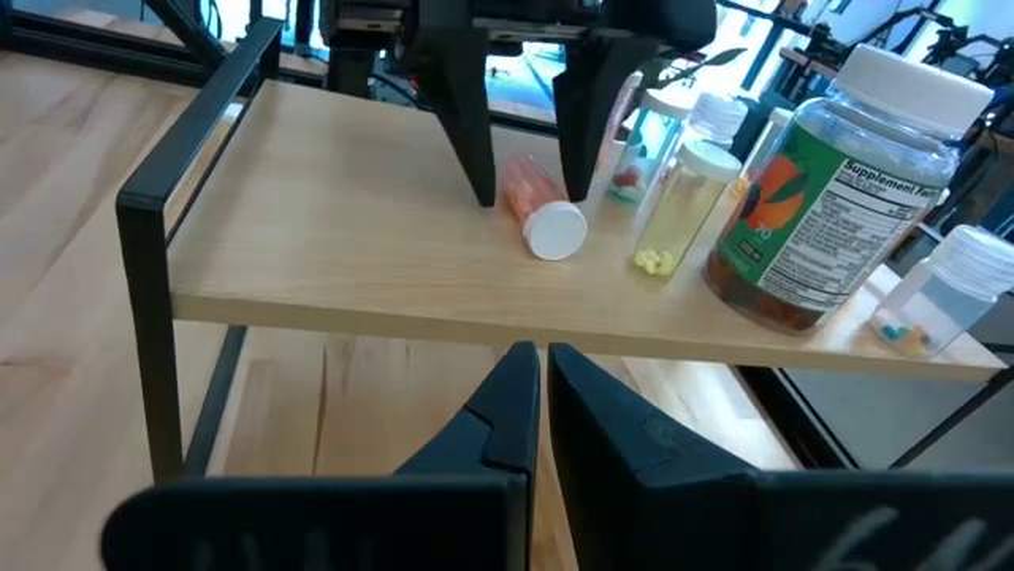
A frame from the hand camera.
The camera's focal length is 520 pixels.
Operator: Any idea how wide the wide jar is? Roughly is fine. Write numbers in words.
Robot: Six centimetres.
